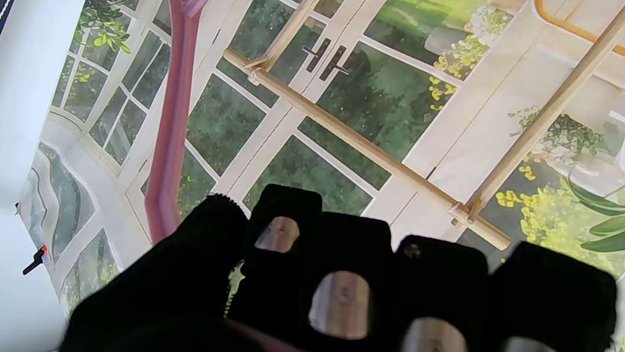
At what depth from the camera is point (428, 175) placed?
496mm

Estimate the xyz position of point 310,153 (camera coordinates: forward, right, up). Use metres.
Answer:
(0.604, -0.003, 0.043)

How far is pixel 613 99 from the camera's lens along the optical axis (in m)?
0.42

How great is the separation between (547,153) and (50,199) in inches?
49.58

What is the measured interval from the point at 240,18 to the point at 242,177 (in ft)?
1.28

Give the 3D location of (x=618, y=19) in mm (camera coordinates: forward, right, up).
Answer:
(287, 276, 141)

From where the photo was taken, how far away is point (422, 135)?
512mm

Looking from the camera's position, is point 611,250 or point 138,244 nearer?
point 611,250

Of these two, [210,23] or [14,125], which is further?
[14,125]

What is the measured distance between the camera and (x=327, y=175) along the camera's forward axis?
575 millimetres

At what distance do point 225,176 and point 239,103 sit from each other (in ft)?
0.56

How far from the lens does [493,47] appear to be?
1.629 feet

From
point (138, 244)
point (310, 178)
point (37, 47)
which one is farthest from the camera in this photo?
point (37, 47)

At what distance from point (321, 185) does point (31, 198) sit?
1035 mm

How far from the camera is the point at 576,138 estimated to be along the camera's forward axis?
0.43m

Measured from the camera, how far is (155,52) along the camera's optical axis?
2.803ft

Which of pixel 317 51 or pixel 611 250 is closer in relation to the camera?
pixel 611 250

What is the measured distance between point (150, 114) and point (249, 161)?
34.9 cm

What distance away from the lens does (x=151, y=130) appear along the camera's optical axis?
2.655ft

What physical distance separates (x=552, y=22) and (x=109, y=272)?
1.03 m

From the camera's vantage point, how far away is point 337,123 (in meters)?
0.35

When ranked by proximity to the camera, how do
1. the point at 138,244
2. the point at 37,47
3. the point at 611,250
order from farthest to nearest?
the point at 37,47 > the point at 138,244 > the point at 611,250

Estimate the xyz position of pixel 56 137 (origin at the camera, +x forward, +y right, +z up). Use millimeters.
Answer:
(1002, -820, 123)
